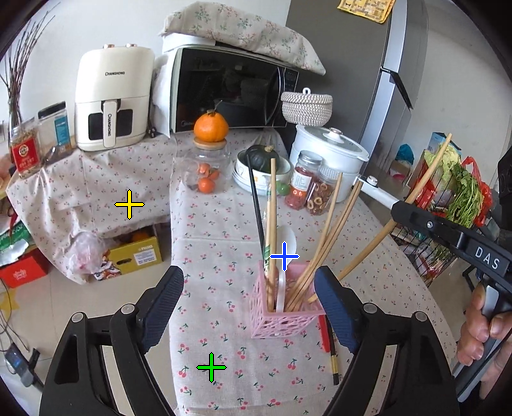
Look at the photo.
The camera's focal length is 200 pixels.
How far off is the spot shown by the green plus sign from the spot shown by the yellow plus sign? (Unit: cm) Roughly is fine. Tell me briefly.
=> I'd say 51 centimetres.
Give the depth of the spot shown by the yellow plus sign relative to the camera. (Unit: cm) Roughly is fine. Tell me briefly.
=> It's roughly 52 centimetres from the lens.
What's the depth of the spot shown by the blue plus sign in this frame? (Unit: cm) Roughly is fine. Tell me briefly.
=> 24 centimetres, roughly.
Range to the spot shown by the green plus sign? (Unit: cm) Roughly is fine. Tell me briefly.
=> Approximately 20 centimetres.
